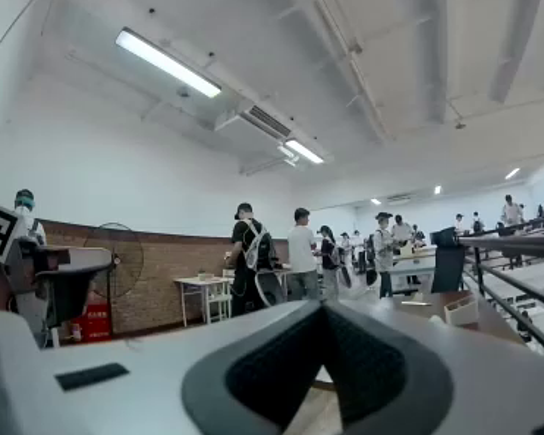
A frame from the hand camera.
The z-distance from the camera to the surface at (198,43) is 211 cm.
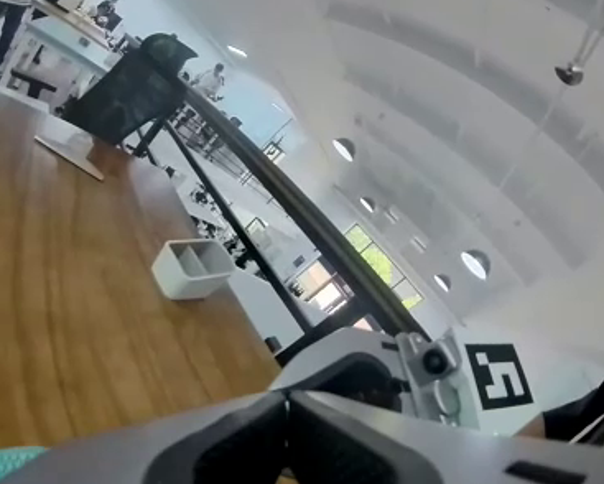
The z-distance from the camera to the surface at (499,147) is 294 cm.
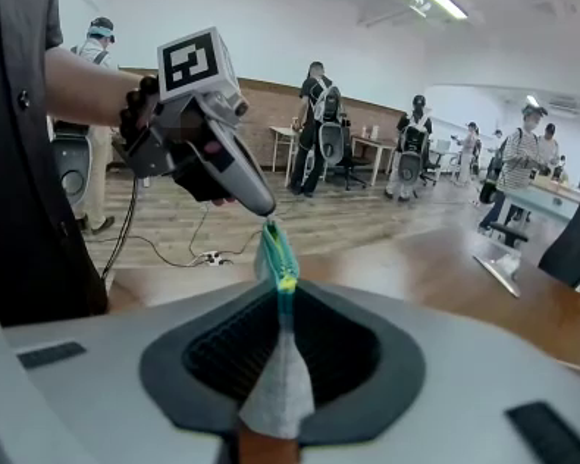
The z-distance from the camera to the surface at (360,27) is 247 cm.
